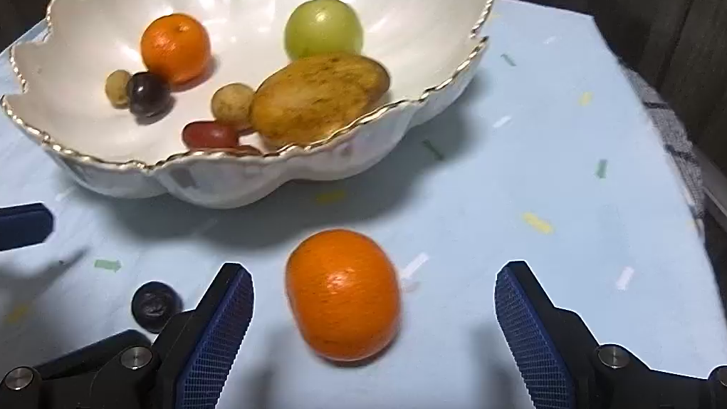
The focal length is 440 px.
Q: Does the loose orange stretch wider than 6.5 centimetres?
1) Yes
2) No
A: 2
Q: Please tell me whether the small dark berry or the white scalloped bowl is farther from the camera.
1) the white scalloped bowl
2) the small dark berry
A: 1
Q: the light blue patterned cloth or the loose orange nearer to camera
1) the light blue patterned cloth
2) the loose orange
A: 2
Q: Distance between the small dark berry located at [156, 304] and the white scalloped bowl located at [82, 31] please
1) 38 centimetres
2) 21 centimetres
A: 2
